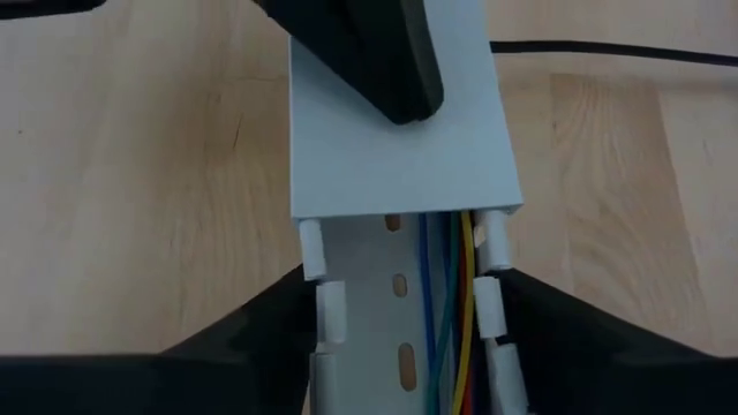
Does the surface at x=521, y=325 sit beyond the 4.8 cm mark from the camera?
yes
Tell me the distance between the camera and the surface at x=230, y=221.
13.4 cm
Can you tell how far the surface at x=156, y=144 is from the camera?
14.3 cm
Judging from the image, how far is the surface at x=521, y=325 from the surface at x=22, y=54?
21.2 cm
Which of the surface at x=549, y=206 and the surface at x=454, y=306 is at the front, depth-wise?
the surface at x=454, y=306
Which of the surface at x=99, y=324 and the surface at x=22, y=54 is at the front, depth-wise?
the surface at x=99, y=324
